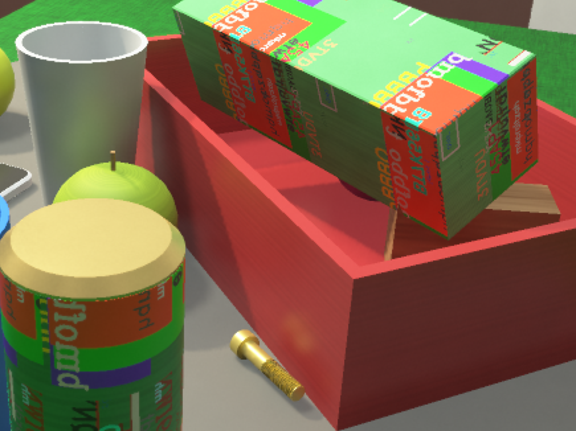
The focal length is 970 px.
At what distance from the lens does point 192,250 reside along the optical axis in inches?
20.68

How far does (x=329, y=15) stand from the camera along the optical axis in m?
0.508

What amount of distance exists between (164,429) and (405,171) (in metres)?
0.215

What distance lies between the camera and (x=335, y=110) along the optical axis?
0.477m

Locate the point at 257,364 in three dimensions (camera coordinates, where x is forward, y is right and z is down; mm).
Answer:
(434, -14, 66)

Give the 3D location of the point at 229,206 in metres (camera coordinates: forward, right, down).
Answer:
(0.469, -0.028, -0.004)

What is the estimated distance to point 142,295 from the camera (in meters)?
0.258

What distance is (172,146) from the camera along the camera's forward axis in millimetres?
525

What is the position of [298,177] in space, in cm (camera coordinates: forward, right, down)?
(61.3, 0.7, -2.4)

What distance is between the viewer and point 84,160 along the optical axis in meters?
0.513

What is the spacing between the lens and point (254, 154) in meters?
0.640

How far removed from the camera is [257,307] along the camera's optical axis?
46.0 centimetres

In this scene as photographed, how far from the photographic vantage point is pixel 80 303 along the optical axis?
9.91 inches
